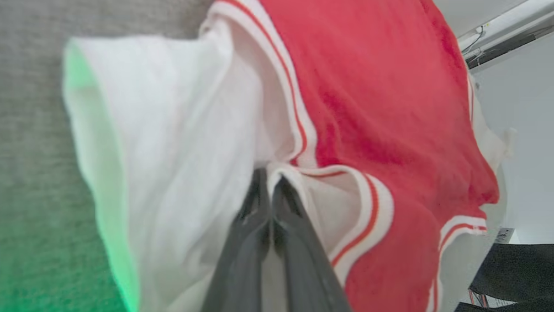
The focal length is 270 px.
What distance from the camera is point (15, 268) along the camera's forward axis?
57 millimetres

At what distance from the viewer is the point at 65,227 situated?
0.06 meters

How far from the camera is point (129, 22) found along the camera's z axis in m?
0.08

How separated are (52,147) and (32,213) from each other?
1.5cm

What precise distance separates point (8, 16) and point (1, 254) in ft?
0.18

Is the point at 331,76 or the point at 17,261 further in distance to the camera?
the point at 331,76

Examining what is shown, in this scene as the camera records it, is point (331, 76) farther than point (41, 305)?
Yes

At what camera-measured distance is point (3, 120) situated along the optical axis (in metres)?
0.06

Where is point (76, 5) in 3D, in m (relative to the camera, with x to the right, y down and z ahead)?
(-0.056, -0.042, 0.070)

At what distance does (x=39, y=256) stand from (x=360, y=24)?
0.556 ft

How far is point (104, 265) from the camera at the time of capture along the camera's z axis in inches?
2.73

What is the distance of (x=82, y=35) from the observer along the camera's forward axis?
0.07 meters

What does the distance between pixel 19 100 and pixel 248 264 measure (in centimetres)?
6.6

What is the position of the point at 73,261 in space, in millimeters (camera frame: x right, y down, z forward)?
(-49, 26, 65)

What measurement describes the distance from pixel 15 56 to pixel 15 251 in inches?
1.79

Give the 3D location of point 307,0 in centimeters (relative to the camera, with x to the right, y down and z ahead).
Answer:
(1.4, -7.1, 12.0)

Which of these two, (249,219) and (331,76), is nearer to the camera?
(249,219)

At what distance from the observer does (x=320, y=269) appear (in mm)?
64

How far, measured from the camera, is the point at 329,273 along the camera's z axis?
6.4 centimetres

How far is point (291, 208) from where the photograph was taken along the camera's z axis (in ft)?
0.27

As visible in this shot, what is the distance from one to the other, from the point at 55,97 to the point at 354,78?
0.12 metres
